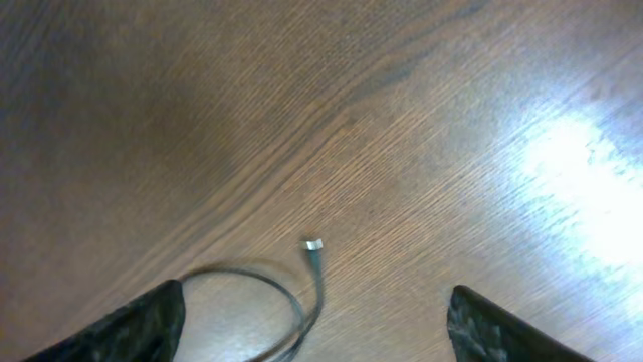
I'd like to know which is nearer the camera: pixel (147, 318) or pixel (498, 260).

pixel (147, 318)

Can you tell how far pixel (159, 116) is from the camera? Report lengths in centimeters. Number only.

22.1

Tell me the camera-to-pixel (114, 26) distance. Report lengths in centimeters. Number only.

20.7

